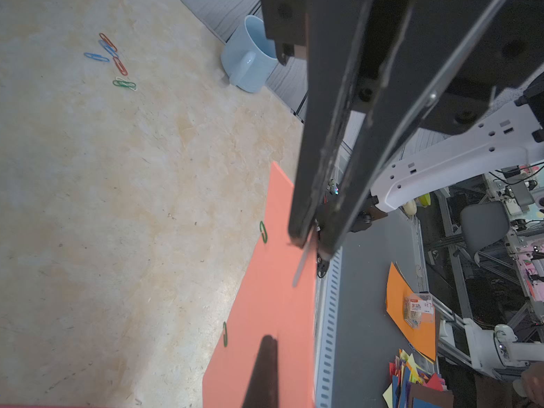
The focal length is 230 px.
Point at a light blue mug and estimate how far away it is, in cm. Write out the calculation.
Pixel: (249, 62)
Endpoints: (228, 40), (273, 68)
Span in the image = √((273 − 228)² + (68 − 40)²) = 53 px
True span ≈ 9.8 cm
Distance from the camera = focal length × true span ÷ span in the image = 230 × 9.8 ÷ 53 = 42.5 cm
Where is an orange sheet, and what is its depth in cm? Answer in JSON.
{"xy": [421, 336], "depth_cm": 62.0}
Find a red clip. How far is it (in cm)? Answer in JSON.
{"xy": [117, 61], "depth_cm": 33.7}
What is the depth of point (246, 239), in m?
0.383
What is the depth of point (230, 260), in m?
0.353
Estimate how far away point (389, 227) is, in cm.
74.0
